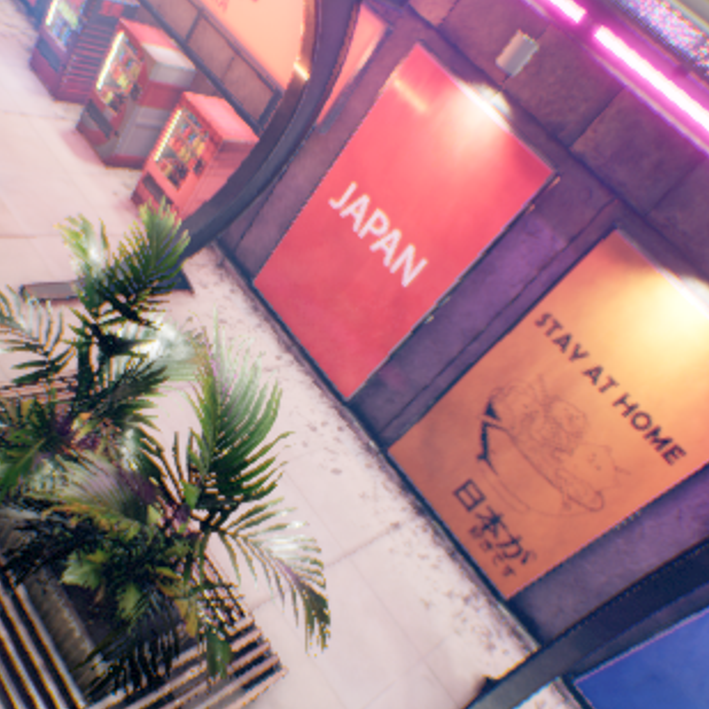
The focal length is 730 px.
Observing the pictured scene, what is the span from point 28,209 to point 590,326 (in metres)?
7.83

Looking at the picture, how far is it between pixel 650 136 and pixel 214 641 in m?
7.17

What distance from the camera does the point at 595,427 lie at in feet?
30.8

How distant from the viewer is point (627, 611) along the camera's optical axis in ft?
26.4

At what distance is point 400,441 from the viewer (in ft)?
35.9

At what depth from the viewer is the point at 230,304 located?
1182 cm

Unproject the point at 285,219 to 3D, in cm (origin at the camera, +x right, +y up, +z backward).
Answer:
(-117, 213, -1179)

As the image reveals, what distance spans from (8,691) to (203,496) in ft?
7.00

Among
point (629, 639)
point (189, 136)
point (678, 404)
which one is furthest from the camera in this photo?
point (189, 136)

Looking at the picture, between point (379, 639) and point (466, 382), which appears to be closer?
point (379, 639)

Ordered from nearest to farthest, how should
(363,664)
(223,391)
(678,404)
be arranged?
(223,391)
(363,664)
(678,404)

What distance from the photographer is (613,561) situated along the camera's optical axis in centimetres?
960

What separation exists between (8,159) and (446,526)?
861 cm

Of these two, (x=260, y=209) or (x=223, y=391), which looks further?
(x=260, y=209)

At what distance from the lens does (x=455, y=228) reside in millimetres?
10095

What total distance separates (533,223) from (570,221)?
1.46ft

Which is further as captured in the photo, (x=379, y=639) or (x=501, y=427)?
(x=501, y=427)

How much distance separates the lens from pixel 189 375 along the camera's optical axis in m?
5.97

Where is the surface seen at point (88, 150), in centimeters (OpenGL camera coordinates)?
(-469, 354, -1251)

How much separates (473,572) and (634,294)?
14.2ft

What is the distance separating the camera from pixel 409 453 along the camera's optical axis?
10.9m

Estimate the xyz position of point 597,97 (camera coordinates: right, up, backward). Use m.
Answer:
(2.69, 2.91, -9.10)

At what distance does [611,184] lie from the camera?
359 inches
